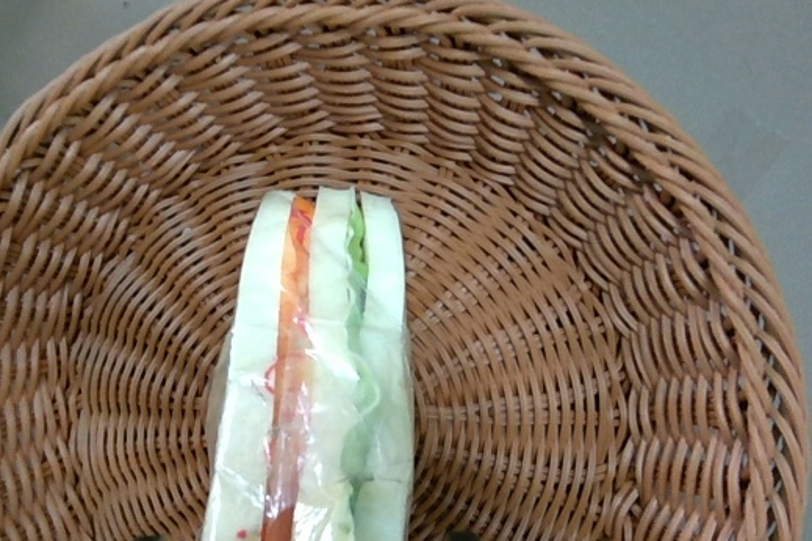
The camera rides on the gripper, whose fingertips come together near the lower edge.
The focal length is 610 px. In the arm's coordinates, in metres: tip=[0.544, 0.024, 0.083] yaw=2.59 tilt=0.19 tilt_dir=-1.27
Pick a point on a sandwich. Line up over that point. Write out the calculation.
Sandwich: pixel (310, 447)
Where the gripper would land: (300, 525)
Gap right in the image ~ 0.007 m
Gap up in the image ~ 0.025 m
Image right, in the arm's axes = (cos(yaw), sin(yaw)) = (cos(2.59), sin(2.59)) = (-0.852, 0.524)
Image up, in the arm's axes = (-sin(yaw), cos(yaw)) = (-0.524, -0.852)
Move = gap right * image right + gap up * image up = 0.007 * (-0.852, 0.524) + 0.025 * (-0.524, -0.852) = (-0.019, -0.018) m
Target = tip + move = (0.544, 0.024) + (-0.019, -0.018) = (0.525, 0.006) m
Length of the move = sqrt((-0.019)**2 + (-0.018)**2) = 0.026 m
Lined up to begin with (within 0.02 m)? 0.026 >= 0.02, so no
